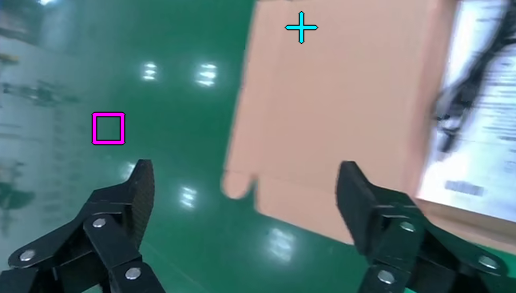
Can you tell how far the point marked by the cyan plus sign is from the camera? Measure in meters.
0.449 metres
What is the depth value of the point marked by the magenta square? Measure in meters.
0.864 metres
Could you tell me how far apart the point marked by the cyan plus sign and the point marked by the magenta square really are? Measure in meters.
0.614 metres
